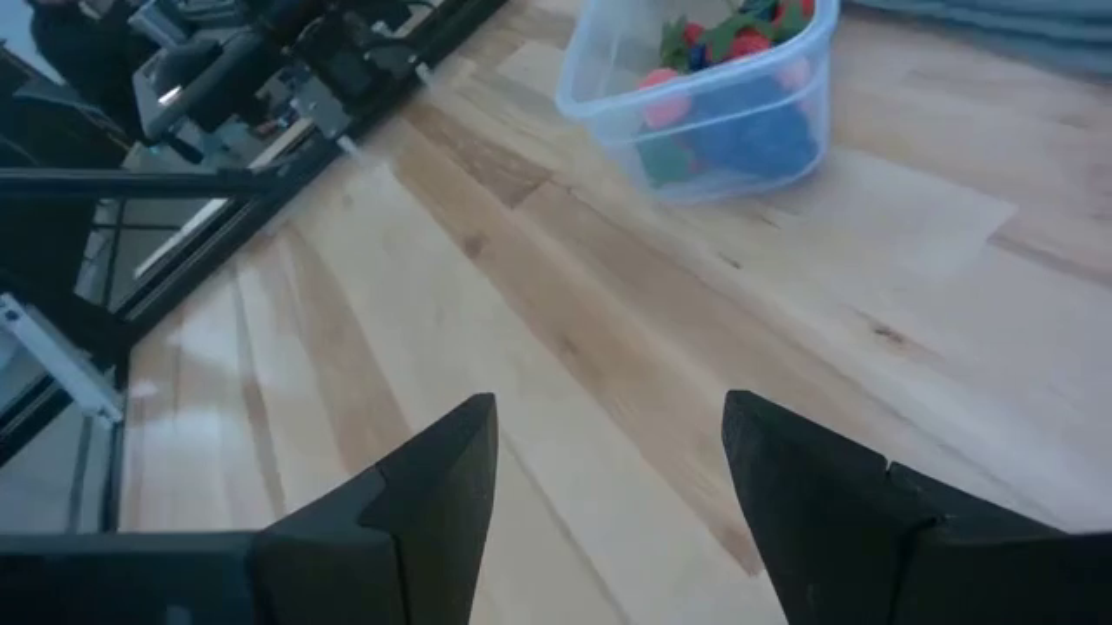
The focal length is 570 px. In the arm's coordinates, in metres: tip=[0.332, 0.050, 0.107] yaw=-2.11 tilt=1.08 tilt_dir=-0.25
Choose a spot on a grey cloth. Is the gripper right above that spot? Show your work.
Grey cloth: pixel (1052, 32)
Spot straight below the gripper: (753, 560)
Gap right in the image ≈ 0.171 m
Gap up in the image ≈ 0.199 m
Image right, in the arm's axes = (cos(yaw), sin(yaw)) = (cos(-2.11), sin(-2.11)) = (-0.513, -0.858)
Image up, in the arm's axes = (-sin(yaw), cos(yaw)) = (0.858, -0.513)
Move = gap right × image right + gap up × image up = 0.171 × (-0.513, -0.858) + 0.199 × (0.858, -0.513) = (0.083, -0.249) m
Target = tip + move = (0.332, 0.050) + (0.083, -0.249) = (0.415, -0.199) m
Length of the move = √(0.083² + (-0.249)²) = 0.262 m
Lined up (within 0.02 m)? 0.262 ≥ 0.02, so no
